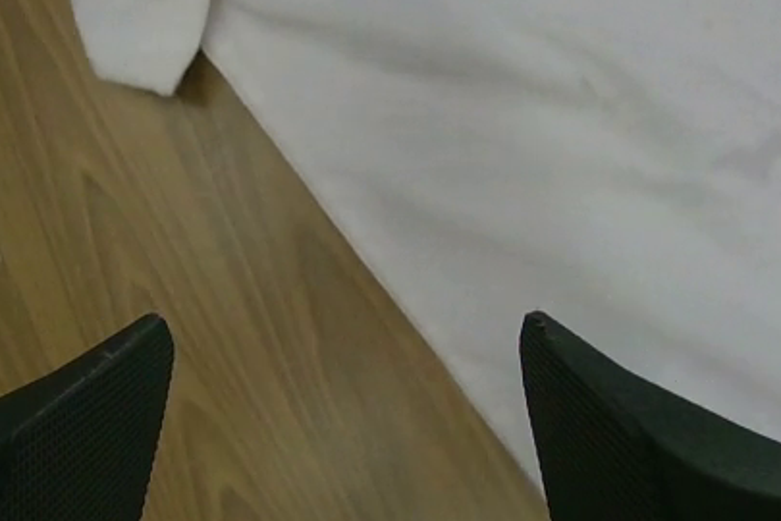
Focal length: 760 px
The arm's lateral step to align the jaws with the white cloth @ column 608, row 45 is 0.08 metres to the right.
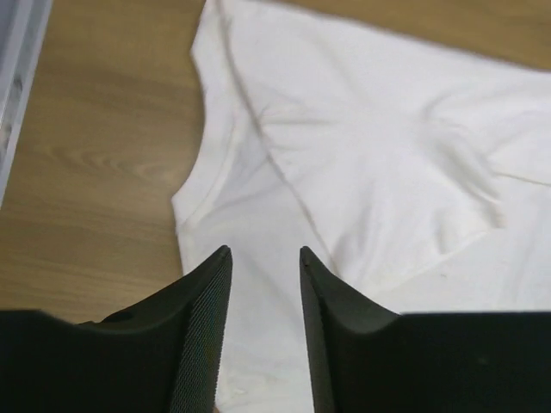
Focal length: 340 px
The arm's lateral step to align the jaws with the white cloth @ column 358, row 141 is 0.08 metres to the right.
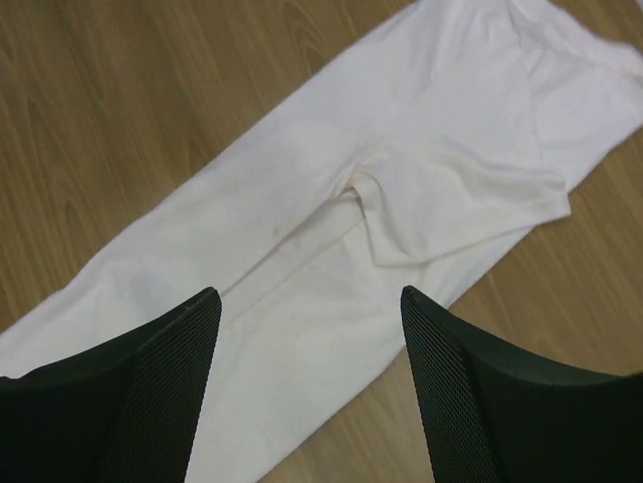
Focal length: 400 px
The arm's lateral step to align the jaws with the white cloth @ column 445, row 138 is 0.12 metres to the right.
